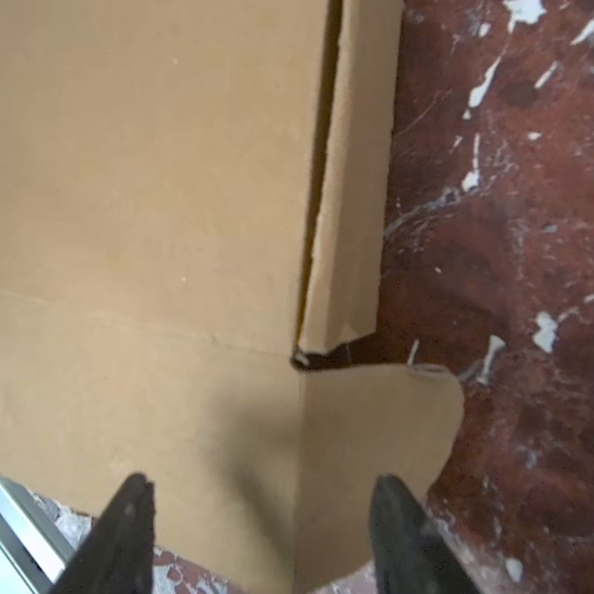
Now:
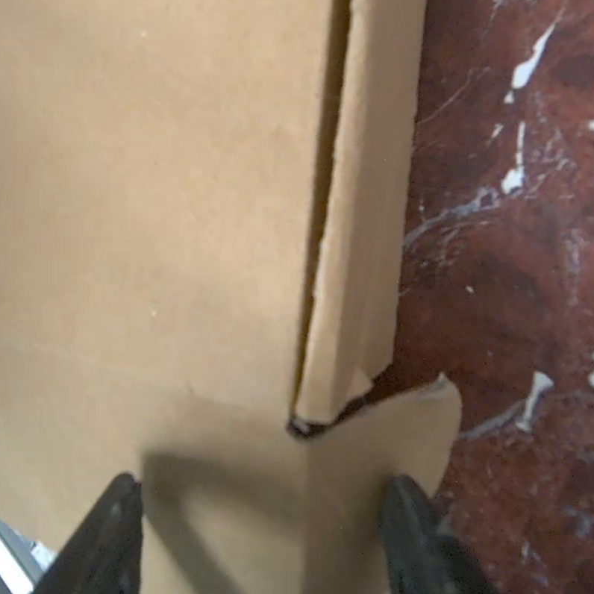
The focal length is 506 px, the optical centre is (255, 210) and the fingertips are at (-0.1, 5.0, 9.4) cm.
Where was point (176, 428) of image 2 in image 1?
[198, 373]
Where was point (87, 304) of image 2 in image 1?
[129, 278]
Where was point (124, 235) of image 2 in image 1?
[160, 221]
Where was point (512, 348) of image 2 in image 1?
[472, 316]
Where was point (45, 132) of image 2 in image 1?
[92, 140]
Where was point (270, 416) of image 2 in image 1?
[277, 354]
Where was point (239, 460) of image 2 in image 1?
[249, 396]
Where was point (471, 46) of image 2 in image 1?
[436, 73]
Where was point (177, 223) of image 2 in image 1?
[205, 210]
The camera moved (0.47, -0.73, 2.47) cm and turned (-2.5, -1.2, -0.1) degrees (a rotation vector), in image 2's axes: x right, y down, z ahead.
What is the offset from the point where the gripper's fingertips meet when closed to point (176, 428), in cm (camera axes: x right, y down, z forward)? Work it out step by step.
Match in image 1: (198, 373)
Lens distortion: small
Corrected for the turn = (198, 373) rotated by (2.5, 1.2, 0.1) degrees = (209, 349)
Shift in y = 349 - 428 = -79 px
Pixels from centre = 349 - 210 = 139 px
Depth = (focal length · move down - pixels from centre · move ahead) / shift = (506 · (-0.73) - 139 · 2.47) / (-79) = (-369.38 - 343.33) / (-79) = -712.71 / (-79) = 9.0 cm
Right of the camera ≈ -1.4 cm
Down from the camera ≈ 3.6 cm
From the fingertips = (right, down, depth) - fingertips = (-1.4, 3.6, 9.0) - (-0.1, 5.0, 9.4) = (-1.3, -1.4, -0.4) cm
Between the fingers? maybe
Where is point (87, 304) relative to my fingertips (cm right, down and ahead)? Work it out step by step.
Match in image 1: (129, 278)
Lens distortion: small
Corrected for the turn = (129, 278) rotated by (2.5, 1.2, 0.1) degrees = (141, 255)
Shift in x = 141 - 87 = 54 px
Pixels from centre = 141 - 255 = -114 px
Depth = (focal length · move right - pixels from centre · move ahead) / shift = (506 · 0.47 - (-114) · 2.47) / 54 = (237.82 - (-281.58)) / 54 = 519.4 / 54 = 9.6 cm
Right of the camera = (x - centre x) · depth / focal length = (87 - 255) · 9.6 / 506 = -3.2 cm
Down from the camera = (y - centre y) · depth / focal length = (304 - 210) · 9.6 / 506 = 1.8 cm
From the fingertips = (right, down, depth) - fingertips = (-3.2, 1.8, 9.6) - (-0.1, 5.0, 9.4) = (-3.1, -3.2, 0.2) cm
Between the fingers? no
